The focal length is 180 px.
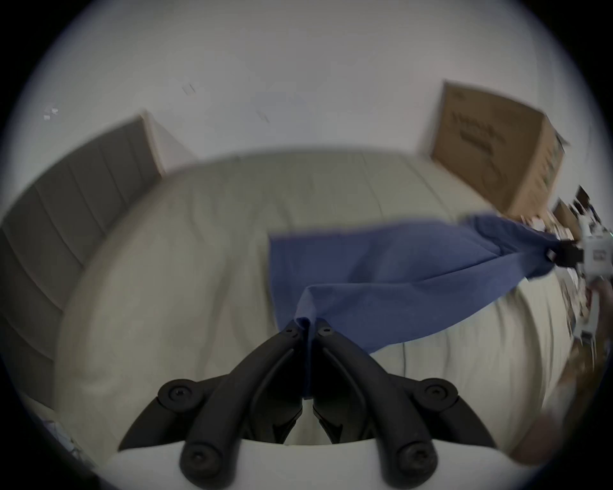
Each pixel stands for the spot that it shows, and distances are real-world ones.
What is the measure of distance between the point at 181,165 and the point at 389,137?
3.501 ft

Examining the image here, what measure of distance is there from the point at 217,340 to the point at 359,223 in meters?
0.304

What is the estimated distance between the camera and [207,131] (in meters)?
0.653

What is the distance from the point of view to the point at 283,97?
1.975 feet

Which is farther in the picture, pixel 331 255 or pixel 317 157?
pixel 317 157

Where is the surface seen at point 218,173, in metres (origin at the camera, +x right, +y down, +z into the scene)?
(-0.306, -0.253, 0.551)

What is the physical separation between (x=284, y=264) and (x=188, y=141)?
2.819 feet

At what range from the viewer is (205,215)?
0.372 metres

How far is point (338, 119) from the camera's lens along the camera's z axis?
695 millimetres

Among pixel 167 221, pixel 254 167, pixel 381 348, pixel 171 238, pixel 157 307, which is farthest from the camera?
pixel 254 167

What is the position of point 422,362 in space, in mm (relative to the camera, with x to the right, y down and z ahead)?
(143, 145, 164)

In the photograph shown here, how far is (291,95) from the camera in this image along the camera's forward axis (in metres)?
0.599

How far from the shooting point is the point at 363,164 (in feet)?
1.828

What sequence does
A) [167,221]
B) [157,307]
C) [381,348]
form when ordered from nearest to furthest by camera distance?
1. [381,348]
2. [157,307]
3. [167,221]

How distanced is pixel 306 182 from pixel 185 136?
0.710 m

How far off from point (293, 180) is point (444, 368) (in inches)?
19.87

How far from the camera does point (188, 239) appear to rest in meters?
0.319

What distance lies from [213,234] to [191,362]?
23.6 centimetres

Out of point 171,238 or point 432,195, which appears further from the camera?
point 432,195

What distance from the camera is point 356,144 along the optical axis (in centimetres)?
75.7

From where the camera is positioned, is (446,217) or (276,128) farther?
(276,128)

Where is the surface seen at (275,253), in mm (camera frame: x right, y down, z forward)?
(-49, 12, 280)

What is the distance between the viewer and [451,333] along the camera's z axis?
7.13 inches
